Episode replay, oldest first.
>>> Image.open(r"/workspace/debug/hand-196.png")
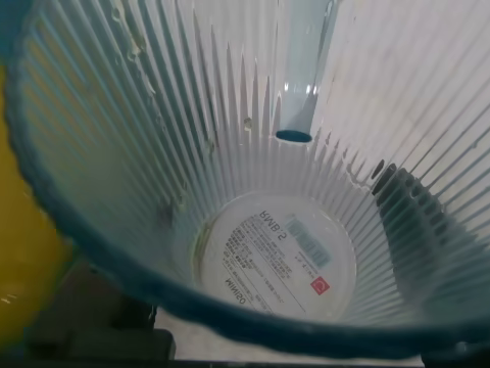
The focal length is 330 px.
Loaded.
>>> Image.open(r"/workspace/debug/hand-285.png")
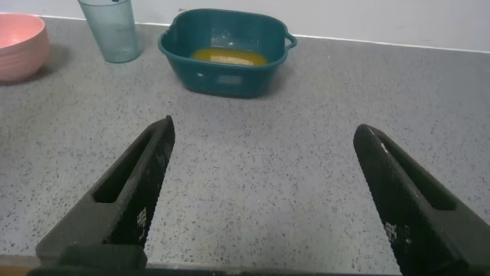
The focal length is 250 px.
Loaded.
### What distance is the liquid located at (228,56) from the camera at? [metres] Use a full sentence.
The camera sees the liquid located at (228,56) at a depth of 0.519 m.

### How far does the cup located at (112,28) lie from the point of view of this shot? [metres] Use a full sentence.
The distance between the lens and the cup located at (112,28) is 0.440 m.

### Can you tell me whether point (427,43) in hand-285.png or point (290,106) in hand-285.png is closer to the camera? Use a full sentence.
Between point (290,106) in hand-285.png and point (427,43) in hand-285.png, the nearer to the camera turns out to be point (290,106) in hand-285.png.

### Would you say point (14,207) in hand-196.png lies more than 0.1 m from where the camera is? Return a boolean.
True

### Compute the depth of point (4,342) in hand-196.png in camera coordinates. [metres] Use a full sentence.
Point (4,342) in hand-196.png lies at roughly 0.167 m from the camera.

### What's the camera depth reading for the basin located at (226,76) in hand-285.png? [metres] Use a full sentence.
The basin located at (226,76) in hand-285.png has a depth from the camera of 0.379 m.

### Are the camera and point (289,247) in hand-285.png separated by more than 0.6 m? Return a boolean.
False

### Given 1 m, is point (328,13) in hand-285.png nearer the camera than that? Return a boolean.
True

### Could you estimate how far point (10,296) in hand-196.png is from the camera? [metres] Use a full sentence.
In camera coordinates, point (10,296) in hand-196.png has a depth of 0.175 m.

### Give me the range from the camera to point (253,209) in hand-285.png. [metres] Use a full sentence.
In camera coordinates, point (253,209) in hand-285.png has a depth of 0.290 m.

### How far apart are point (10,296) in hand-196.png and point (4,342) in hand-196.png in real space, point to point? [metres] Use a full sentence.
The vector from point (10,296) in hand-196.png to point (4,342) in hand-196.png has a length of 0.022 m.

